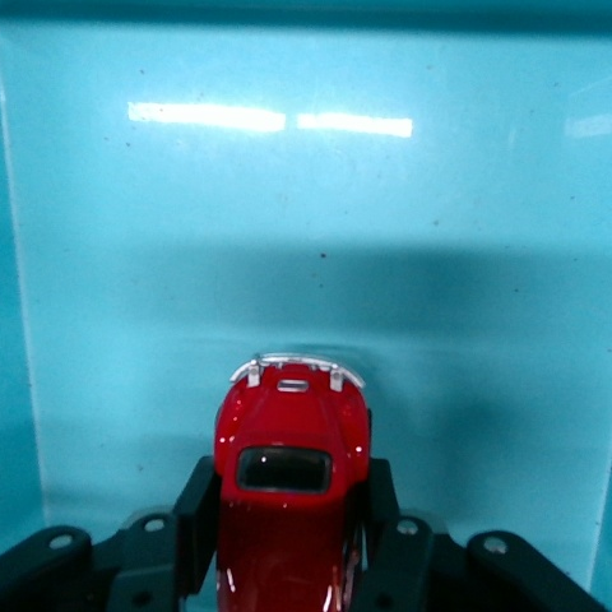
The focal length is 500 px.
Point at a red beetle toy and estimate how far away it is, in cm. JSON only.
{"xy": [288, 480], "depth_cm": 12.6}
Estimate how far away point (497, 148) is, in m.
0.16
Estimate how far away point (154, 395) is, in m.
0.18
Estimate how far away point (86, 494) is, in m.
0.19
